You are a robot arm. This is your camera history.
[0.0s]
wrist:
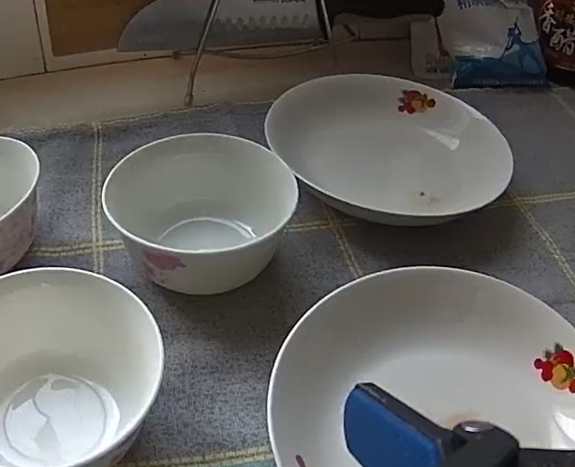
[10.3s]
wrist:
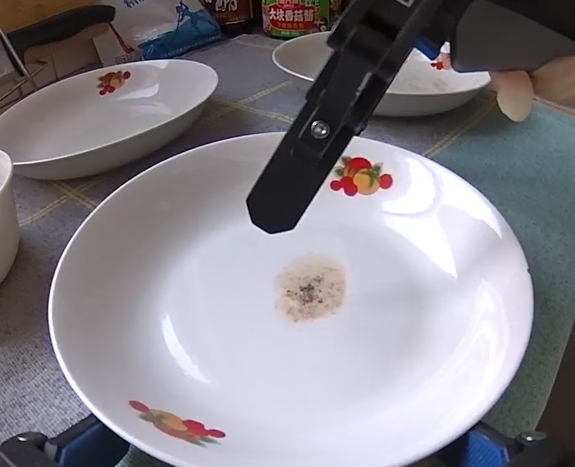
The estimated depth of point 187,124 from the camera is 302 millimetres.
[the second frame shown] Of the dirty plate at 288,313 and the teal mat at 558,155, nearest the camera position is the dirty plate.
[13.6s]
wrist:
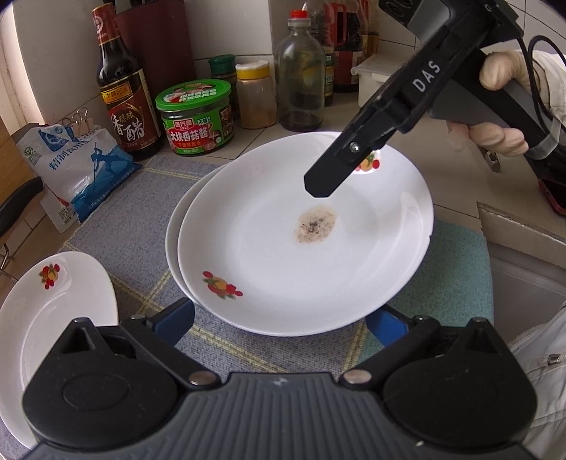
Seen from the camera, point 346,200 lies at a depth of 207 millimetres.
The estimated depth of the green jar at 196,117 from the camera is 287 millimetres.
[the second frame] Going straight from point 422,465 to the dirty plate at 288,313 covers 76 millimetres.
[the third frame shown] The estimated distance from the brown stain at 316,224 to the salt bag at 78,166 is 290 millimetres.
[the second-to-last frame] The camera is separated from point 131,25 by 466 millimetres.
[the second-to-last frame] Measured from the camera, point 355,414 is 143 millimetres away.
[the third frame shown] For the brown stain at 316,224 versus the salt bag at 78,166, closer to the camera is the brown stain.
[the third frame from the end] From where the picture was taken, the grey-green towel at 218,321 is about 341 millimetres away.
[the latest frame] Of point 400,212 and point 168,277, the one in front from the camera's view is point 400,212.
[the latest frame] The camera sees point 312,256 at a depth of 186 millimetres.
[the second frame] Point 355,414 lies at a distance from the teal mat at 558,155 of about 268 millimetres.
